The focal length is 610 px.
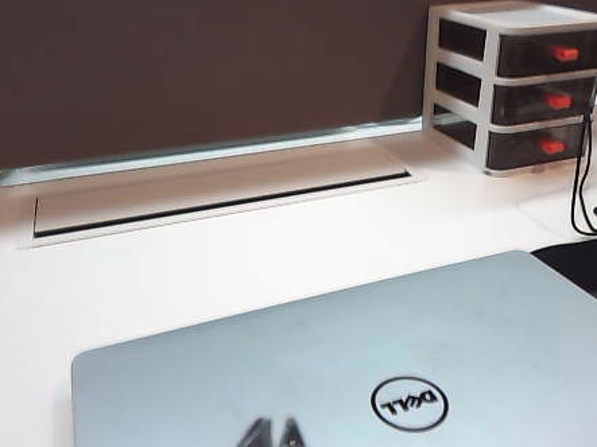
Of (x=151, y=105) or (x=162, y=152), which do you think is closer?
(x=151, y=105)

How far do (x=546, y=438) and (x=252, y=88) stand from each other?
499mm

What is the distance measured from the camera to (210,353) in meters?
0.363

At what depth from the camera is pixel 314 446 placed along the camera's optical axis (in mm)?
297

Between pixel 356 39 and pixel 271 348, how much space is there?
0.449 metres

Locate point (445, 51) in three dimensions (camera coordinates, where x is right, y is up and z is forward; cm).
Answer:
(16.9, 19.8, 68.8)

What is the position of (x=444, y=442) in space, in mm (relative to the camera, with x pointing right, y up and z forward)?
(70, -105, 296)

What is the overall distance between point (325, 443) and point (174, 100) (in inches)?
18.23

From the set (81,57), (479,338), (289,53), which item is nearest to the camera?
(479,338)

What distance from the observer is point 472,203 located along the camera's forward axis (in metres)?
0.584

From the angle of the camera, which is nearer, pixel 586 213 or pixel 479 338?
pixel 479 338

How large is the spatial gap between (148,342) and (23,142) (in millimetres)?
359

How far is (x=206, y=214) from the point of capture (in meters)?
0.580

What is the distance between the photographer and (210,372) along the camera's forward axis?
0.348 m

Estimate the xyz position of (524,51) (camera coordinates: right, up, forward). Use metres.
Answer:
(0.225, 0.171, 0.592)

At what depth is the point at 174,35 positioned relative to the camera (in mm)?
634

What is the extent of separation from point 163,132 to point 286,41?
0.555 ft

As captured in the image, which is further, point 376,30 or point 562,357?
point 376,30

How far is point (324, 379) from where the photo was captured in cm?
33.9

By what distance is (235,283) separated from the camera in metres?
0.469

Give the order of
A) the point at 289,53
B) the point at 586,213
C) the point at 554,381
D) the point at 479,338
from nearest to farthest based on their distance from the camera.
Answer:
the point at 554,381 < the point at 479,338 < the point at 586,213 < the point at 289,53

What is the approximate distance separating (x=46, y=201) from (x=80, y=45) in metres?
0.157

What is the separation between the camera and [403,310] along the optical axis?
15.50 inches
